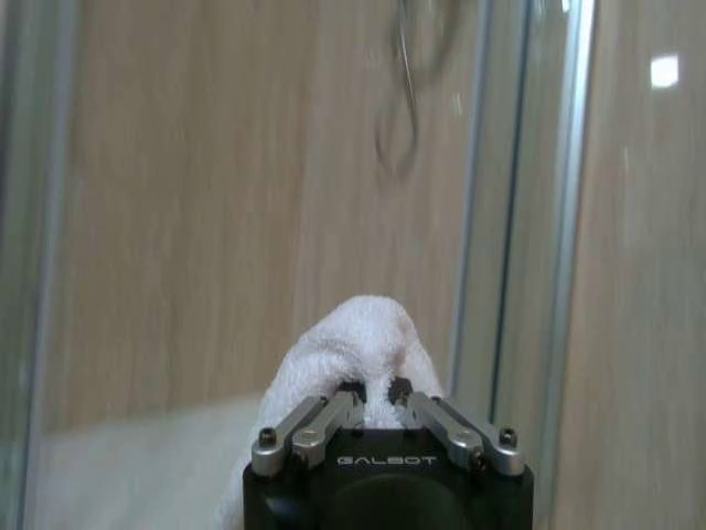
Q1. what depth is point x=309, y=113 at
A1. Depth: 26 inches.

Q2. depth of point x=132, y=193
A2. About 18 inches from the camera.

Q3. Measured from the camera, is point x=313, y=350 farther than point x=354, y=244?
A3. no

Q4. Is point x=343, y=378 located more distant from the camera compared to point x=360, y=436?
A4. yes

